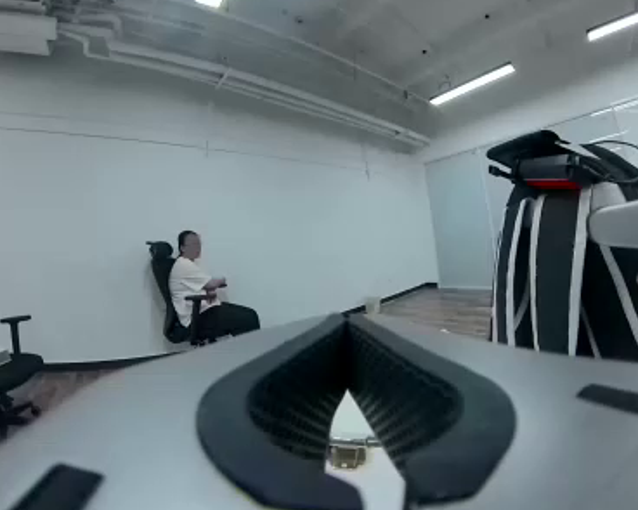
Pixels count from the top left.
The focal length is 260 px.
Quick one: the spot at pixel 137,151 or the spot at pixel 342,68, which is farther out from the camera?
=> the spot at pixel 342,68
